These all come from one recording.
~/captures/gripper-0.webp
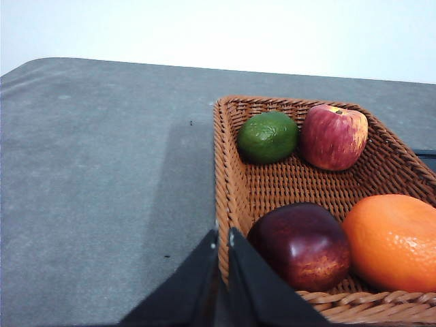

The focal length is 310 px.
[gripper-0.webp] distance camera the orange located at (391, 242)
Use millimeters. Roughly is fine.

203 mm.

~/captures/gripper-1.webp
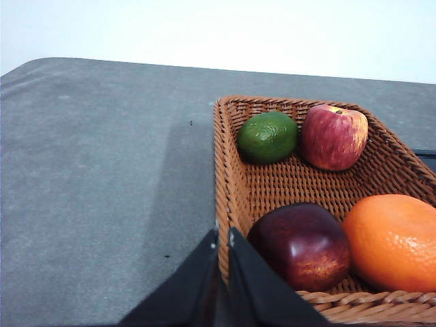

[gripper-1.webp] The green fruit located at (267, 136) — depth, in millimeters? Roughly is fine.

333 mm.

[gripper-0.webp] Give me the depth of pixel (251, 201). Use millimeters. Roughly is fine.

306 mm.

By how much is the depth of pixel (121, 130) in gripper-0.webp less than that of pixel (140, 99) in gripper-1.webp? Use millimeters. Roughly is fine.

99 mm.

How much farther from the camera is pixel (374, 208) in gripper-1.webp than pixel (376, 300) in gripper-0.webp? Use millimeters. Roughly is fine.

63 mm.

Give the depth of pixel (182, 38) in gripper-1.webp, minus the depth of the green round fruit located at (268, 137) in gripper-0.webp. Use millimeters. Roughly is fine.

344 mm.

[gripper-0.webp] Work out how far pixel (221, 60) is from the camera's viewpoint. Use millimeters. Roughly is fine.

706 mm.

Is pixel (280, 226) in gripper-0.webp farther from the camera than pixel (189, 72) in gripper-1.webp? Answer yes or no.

No.

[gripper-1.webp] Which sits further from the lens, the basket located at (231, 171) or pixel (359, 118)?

Pixel (359, 118).

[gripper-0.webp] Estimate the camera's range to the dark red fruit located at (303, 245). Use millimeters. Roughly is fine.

192 mm.

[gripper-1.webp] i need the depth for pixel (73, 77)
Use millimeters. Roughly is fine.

593 mm.

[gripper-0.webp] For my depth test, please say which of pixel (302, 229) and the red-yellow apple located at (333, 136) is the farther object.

The red-yellow apple located at (333, 136).

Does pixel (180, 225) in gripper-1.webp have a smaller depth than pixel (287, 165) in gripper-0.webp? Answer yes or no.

Yes.

